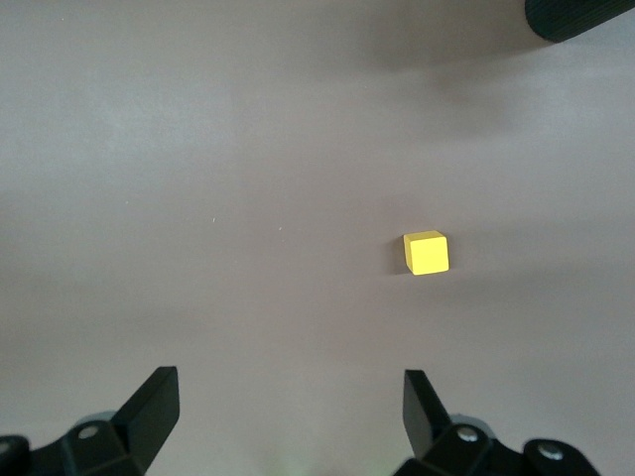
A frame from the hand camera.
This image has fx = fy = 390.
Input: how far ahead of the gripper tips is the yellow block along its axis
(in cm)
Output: 36.3
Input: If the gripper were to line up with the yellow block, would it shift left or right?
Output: right
